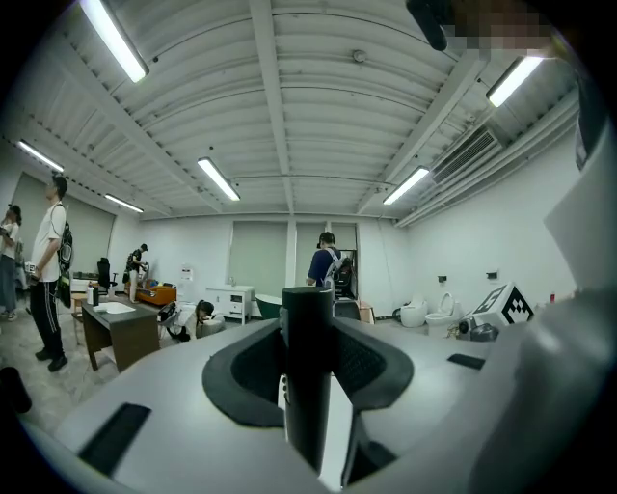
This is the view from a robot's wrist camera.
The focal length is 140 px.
The point at (x=303, y=133) sits five feet from the camera.
The depth at the point at (x=282, y=161) is six feet.
Relative to the camera, the point at (x=320, y=199) is deeper than the point at (x=268, y=141) by five feet.
The segment joining the point at (x=320, y=199) and the point at (x=268, y=141) has a length of six feet.
Looking at the point at (x=371, y=286) and the point at (x=386, y=187), the one further back is the point at (x=371, y=286).
